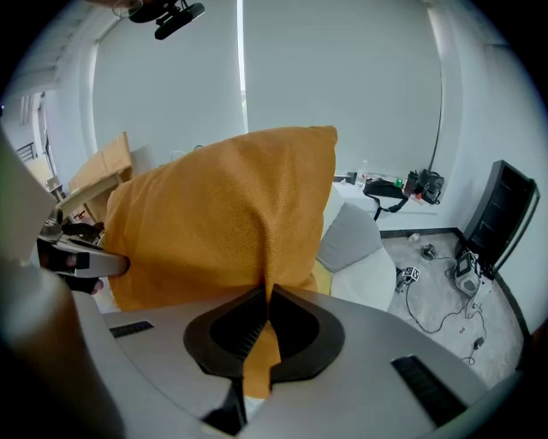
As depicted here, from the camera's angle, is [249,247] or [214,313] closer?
[214,313]

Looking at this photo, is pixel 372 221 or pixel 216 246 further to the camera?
pixel 372 221

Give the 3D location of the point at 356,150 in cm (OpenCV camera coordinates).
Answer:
(59.9, -50.5, 75.0)

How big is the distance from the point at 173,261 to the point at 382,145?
124.2 cm

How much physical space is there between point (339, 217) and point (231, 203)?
1.998ft

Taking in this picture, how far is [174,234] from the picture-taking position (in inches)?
3.92

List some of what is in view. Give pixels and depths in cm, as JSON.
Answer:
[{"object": "cushion", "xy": [223, 222], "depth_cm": 10.1}]

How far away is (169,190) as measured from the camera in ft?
0.350

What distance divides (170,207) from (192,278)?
0.222 ft

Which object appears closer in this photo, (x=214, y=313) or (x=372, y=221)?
(x=214, y=313)

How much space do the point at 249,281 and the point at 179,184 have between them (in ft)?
0.363

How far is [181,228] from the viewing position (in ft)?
0.332

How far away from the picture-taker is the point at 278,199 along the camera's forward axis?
102 mm

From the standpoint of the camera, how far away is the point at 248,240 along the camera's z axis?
0.331ft

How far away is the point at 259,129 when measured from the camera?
27.73 inches

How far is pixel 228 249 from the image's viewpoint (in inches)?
3.98

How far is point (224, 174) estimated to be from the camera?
0.100 m

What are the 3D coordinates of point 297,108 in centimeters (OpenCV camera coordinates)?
(15.7, -68.7, 62.9)
